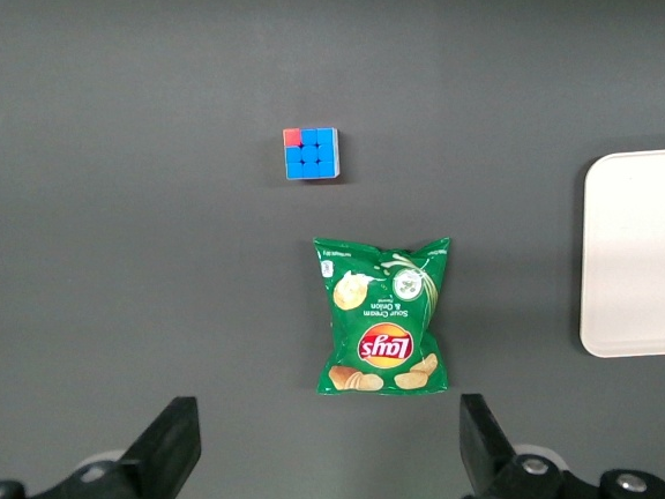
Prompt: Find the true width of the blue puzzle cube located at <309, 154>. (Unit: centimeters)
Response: 5.9 cm

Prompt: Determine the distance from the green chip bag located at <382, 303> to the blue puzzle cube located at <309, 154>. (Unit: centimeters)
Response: 19.1 cm

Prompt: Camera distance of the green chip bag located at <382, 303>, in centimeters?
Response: 53.2 cm

